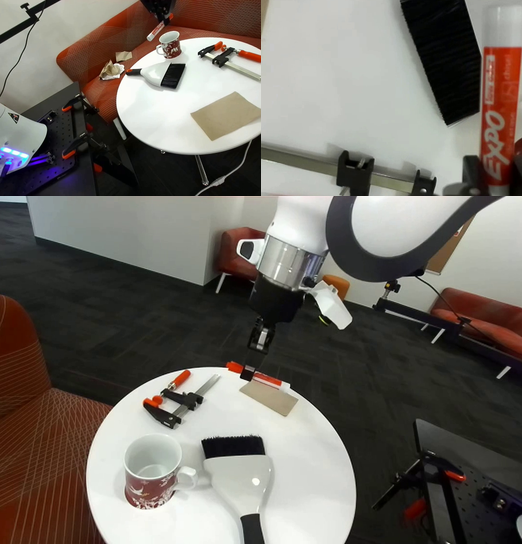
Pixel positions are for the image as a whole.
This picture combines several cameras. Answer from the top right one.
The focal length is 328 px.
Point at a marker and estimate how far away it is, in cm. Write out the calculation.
Location: (501, 96)
Edge pixels: (481, 110), (517, 112)
Size in the image = sqrt((517 - 481)^2 + (112 - 110)^2) = 36 px
True size: about 1.6 cm
Distance from the camera = focal length * true size / size in the image = 328 * 1.6 / 36 = 14.6 cm
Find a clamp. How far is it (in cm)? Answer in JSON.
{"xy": [355, 180], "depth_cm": 40.7}
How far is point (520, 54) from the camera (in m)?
0.142
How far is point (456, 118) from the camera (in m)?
0.383
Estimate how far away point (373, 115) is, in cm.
39.3
